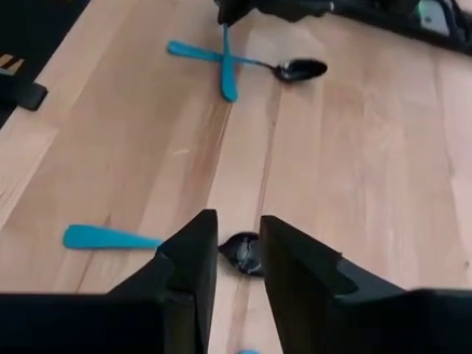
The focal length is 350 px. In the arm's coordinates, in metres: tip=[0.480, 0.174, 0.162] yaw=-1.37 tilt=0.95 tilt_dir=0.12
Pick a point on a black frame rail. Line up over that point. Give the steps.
Black frame rail: pixel (2, 89)
Going straight down, the gripper lands at: (196, 316)
Offset right in the image ≈ -0.180 m
Offset up in the image ≈ 0.178 m
Image right, in the arm's axes = (cos(yaw), sin(yaw)) = (cos(-1.37), sin(-1.37)) = (0.199, -0.980)
Image up, in the arm's axes = (-sin(yaw), cos(yaw)) = (0.980, 0.199)
Move = offset right · image right + offset up · image up = -0.180 · (0.199, -0.980) + 0.178 · (0.980, 0.199) = (0.139, 0.212) m
Goal = tip + move = (0.480, 0.174) + (0.139, 0.212) = (0.619, 0.386) m
Distance to move = √(0.139² + 0.212²) = 0.254 m
Already lined up (within 0.02 m)? 0.254 ≥ 0.02, so no
